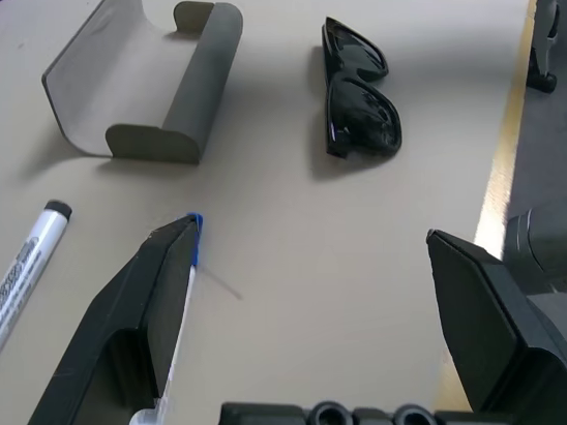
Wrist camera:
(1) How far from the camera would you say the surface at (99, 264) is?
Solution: 0.214 meters.
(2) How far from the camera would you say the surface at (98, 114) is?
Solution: 0.280 meters.
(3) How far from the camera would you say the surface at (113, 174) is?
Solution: 0.253 meters.
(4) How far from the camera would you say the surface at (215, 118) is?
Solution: 0.287 meters.
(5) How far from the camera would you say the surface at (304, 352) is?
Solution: 0.188 meters.
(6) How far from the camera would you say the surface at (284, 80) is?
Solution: 0.315 meters.
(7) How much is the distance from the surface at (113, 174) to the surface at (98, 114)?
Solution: 0.056 meters.
